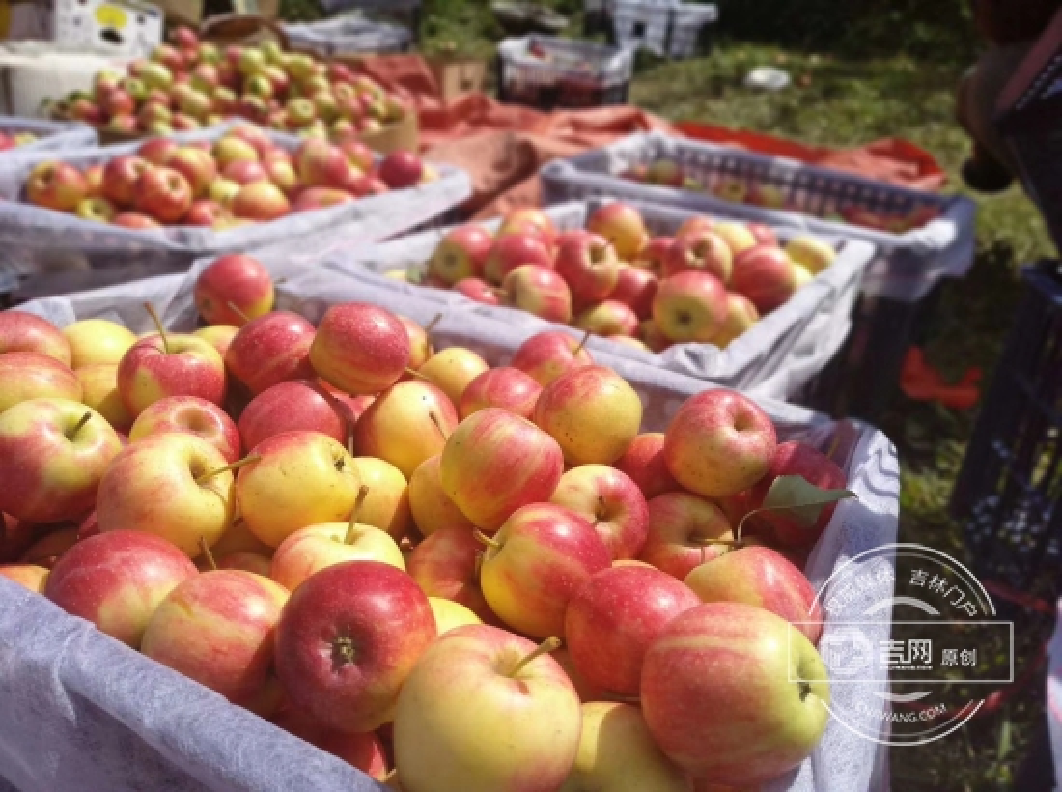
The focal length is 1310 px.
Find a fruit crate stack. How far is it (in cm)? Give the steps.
Position in the image: (638, 284)
Endpoints: (329, 261), (850, 319)
Span in the image = √((850 - 329)² + (319 - 261)²) = 524 px
Physical span ≈ 46.5 cm
Depth = focal length × physical span / span in the image = 1310 × 46.5 / 524 = 116.2 cm
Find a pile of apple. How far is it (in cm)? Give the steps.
Position in the image: (630, 273)
Endpoints: (429, 265), (823, 269)
Span in the image = √((823 - 429)² + (269 - 265)²) = 394 px
Physical span ≈ 35.5 cm
Depth = focal length × physical span / span in the image = 1310 × 35.5 / 394 = 118.0 cm
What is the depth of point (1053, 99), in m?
1.092
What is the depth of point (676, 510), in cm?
82.3
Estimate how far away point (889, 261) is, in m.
1.332
